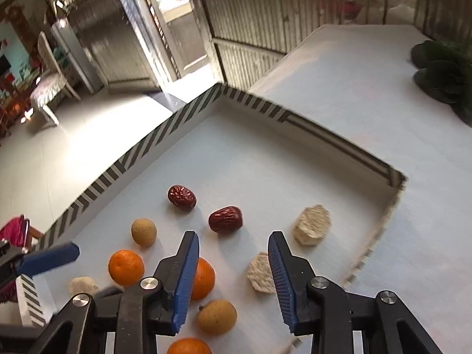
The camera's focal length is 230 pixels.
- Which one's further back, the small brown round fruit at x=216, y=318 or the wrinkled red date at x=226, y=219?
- The wrinkled red date
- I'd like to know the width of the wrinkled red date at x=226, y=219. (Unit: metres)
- About 0.028 m
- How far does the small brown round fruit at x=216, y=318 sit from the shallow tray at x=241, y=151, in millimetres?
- About 160 mm
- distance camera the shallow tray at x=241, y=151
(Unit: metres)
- About 0.238 m
